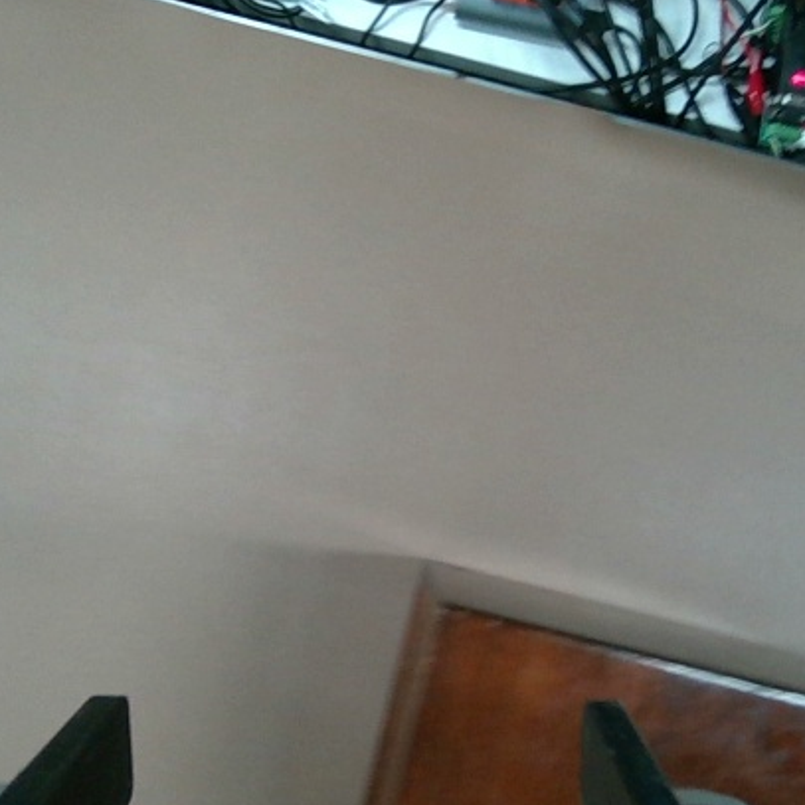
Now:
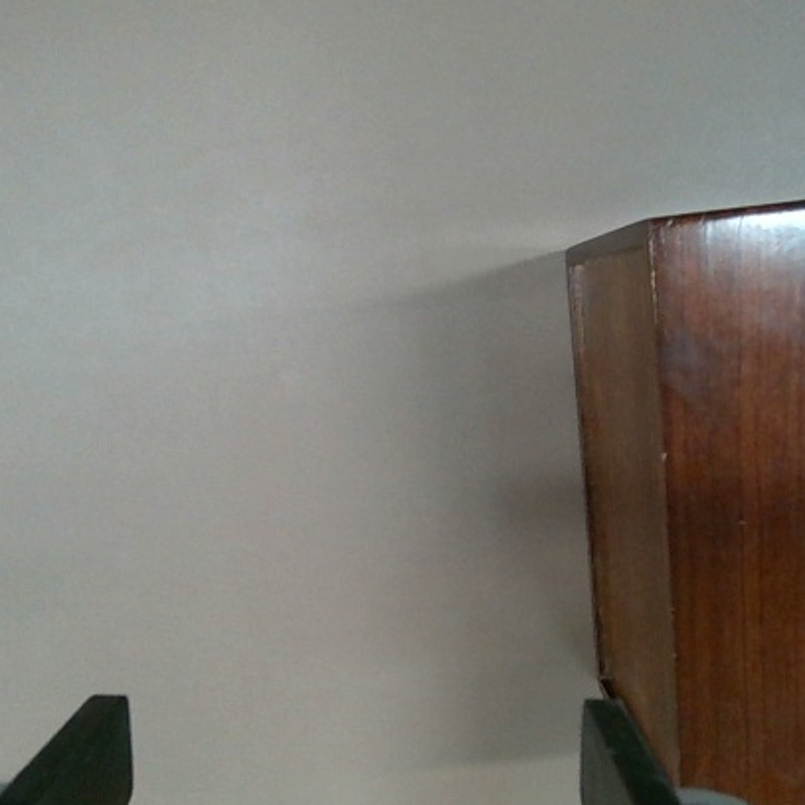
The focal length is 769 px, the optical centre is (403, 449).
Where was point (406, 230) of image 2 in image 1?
[280, 481]
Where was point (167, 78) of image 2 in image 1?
[114, 260]
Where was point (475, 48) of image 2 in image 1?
[406, 343]
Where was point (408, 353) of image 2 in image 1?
[237, 599]
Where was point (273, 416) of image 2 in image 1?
[78, 611]
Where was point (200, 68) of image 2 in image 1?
[149, 264]
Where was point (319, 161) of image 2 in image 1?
[223, 386]
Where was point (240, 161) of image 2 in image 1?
[149, 358]
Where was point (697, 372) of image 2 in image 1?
[441, 778]
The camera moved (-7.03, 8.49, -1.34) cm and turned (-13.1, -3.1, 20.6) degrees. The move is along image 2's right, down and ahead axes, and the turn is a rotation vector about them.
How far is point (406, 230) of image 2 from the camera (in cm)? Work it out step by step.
Match in image 1: (280, 481)
Lens distortion: small
Corrected for the turn = (280, 481) rotated by (13.1, 3.1, -20.6) degrees = (308, 342)
Shift in y = 342 − 230 = 112 px
Pixels from centre = 342 − 449 = -107 px
Depth = (focal length × move down − pixels from centre × move ahead) / shift = (769 × 8.49 − (-107) × (-1.34)) / 112 = (6528.81 − 143.38) / 112 = 6385.43 / 112 = 57.0 cm
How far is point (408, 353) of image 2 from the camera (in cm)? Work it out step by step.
Match in image 1: (237, 599)
Lens distortion: small
Corrected for the turn = (237, 599) rotated by (13.1, 3.1, -20.6) degrees = (313, 464)
Shift in y = 464 − 353 = 111 px
Pixels from centre = 464 − 449 = 15 px
Depth = (focal length × move down − pixels from centre × move ahead) / shift = (769 × 8.49 − 15 × (-1.34)) / 111 = (6528.81 − (-20.1)) / 111 = 6548.91 / 111 = 59.0 cm
